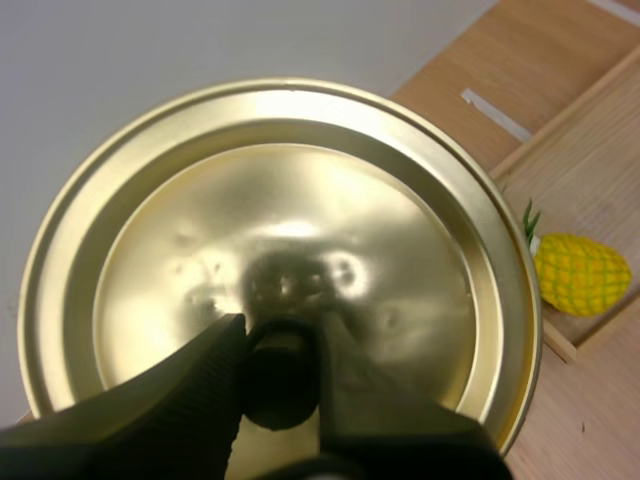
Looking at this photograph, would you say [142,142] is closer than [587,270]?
Yes

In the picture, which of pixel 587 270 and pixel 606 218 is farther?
pixel 606 218

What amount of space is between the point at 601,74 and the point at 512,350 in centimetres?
37.4

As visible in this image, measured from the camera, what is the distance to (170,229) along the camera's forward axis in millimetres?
145

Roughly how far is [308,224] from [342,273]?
0.022 meters

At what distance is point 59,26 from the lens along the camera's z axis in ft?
0.665

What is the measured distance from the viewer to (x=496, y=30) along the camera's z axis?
42.7cm

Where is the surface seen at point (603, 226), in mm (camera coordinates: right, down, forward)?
(240, -11, 334)

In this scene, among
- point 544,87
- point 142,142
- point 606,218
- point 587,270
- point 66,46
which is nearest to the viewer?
point 142,142

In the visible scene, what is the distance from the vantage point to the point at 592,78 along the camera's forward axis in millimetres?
383

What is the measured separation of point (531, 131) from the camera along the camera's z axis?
38.4cm

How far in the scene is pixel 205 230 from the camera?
0.145 meters

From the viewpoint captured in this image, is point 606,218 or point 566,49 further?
point 566,49

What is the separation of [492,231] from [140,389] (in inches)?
4.81

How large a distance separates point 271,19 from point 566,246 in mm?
271

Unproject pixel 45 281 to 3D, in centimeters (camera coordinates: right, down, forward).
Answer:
(-10.1, 1.5, 13.8)

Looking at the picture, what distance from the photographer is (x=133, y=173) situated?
0.139 meters

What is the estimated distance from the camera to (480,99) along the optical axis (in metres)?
0.409

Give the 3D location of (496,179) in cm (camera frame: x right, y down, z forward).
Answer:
(15.8, -5.6, 36.2)

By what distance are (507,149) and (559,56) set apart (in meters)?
0.118

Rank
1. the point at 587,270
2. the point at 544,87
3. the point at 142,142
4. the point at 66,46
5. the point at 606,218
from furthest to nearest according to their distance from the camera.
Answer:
the point at 544,87 > the point at 606,218 > the point at 587,270 > the point at 66,46 > the point at 142,142

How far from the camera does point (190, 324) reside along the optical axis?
0.144 metres

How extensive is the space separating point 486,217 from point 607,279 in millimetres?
195
